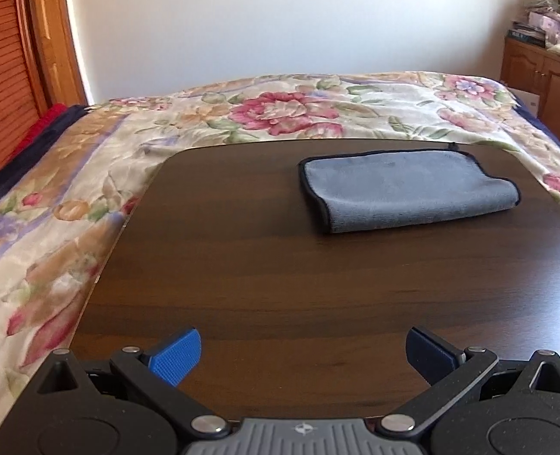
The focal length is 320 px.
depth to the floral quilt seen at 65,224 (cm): 41.7
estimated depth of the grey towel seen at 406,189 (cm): 37.7
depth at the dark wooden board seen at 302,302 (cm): 27.0
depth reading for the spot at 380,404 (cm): 19.2
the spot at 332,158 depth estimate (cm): 45.6
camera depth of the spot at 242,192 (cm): 41.4
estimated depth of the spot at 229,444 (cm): 5.1
